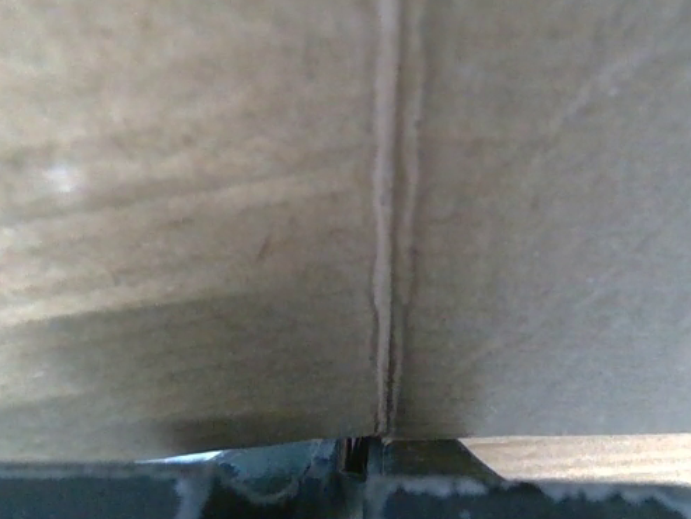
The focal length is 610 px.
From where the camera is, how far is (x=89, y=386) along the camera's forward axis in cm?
6.9

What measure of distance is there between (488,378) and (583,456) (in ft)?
0.388

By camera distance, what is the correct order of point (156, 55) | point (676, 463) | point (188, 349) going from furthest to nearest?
point (676, 463), point (188, 349), point (156, 55)

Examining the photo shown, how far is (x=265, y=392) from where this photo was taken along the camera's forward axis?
73 millimetres

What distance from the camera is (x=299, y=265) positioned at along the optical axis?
0.055 m

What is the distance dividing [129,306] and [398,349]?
0.028 metres

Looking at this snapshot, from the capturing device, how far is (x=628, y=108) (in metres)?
0.043

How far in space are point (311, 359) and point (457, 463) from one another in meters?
0.027

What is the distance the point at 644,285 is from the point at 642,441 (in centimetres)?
13.2

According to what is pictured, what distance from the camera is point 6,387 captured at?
0.069 meters

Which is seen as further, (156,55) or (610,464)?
(610,464)

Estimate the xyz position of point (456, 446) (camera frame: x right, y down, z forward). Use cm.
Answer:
(1.6, 2.7, 8.5)

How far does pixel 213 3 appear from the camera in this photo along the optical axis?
0.038 m

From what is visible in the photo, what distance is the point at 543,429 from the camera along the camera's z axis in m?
0.084

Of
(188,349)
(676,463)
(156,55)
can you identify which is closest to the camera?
(156,55)

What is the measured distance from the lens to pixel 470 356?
68mm

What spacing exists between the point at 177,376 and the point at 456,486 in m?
0.043

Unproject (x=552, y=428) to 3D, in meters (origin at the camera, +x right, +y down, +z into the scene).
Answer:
(0.030, 0.024, 0.084)

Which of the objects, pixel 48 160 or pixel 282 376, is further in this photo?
pixel 282 376

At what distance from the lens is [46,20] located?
0.127 ft

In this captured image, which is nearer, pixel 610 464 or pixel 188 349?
pixel 188 349

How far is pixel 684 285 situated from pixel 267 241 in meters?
0.043

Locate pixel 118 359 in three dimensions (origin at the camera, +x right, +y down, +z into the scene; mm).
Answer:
(-24, 11, 65)
